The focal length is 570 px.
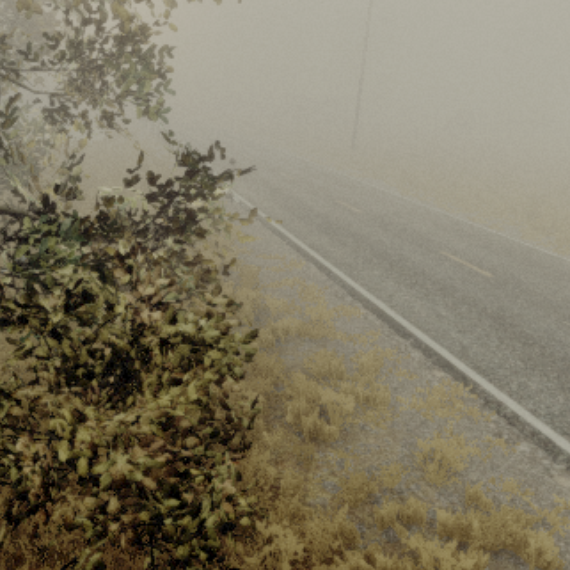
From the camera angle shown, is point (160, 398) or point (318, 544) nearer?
point (160, 398)

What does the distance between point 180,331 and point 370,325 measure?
310 inches

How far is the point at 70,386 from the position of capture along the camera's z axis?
4.93 metres

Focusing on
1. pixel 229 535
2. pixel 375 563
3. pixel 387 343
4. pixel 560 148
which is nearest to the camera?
pixel 229 535

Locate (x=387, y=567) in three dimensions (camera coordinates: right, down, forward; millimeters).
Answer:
(1046, 2939, 5872)

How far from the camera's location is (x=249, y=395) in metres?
8.47

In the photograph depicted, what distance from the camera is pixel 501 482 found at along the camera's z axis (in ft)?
24.9

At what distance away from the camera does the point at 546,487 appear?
24.8 ft

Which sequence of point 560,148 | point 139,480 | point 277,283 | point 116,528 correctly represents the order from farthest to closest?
point 560,148 → point 277,283 → point 116,528 → point 139,480

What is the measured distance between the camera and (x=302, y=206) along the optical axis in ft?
72.8

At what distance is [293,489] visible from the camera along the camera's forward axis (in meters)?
7.16

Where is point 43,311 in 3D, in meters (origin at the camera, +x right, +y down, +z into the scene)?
(-2.19, 0.25, 4.94)

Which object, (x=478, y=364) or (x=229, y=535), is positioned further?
(x=478, y=364)

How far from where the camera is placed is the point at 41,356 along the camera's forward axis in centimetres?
480

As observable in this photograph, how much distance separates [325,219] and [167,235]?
12.7 metres

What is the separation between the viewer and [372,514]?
6.80m

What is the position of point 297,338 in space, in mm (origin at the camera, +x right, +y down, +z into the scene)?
(205, 1091, 11367)

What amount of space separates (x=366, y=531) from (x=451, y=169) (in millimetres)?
29599

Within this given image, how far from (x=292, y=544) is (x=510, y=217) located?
66.3 ft

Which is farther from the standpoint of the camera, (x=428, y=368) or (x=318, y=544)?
(x=428, y=368)
